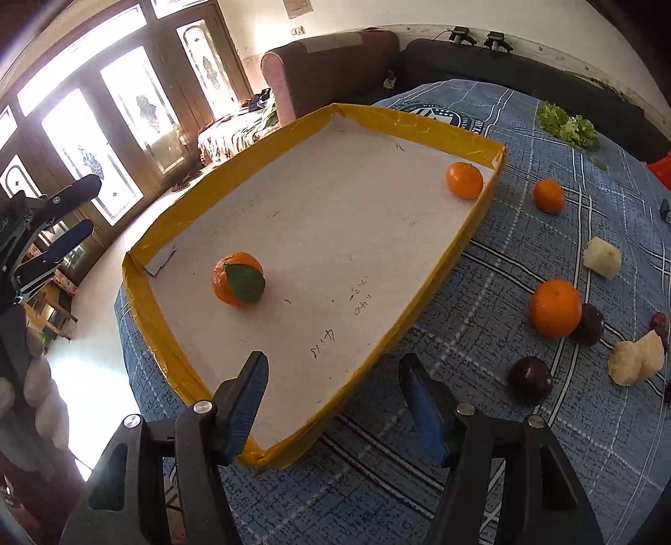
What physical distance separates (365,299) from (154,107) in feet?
10.061

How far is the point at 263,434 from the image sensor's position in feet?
0.413

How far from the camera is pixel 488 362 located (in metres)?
0.125

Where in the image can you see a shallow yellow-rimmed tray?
(460,246)

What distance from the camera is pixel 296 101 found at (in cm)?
101.0

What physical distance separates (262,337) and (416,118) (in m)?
0.267

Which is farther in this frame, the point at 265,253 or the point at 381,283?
the point at 265,253

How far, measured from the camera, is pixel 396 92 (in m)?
1.084

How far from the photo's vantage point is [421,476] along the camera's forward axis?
0.100 meters

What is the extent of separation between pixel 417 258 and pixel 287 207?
0.412ft

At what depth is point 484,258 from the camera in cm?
16.4

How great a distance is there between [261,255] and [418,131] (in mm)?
217

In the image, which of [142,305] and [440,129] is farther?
[440,129]

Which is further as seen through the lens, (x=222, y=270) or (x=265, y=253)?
(x=265, y=253)

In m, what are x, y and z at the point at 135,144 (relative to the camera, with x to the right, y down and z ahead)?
(-2.031, -1.501, 1.766)

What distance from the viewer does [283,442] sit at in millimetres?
91

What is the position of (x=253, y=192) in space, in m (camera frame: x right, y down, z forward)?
(-0.081, -0.101, 0.245)

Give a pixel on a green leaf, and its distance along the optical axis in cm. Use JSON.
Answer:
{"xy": [237, 280], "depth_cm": 15.0}

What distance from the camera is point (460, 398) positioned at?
0.119 m
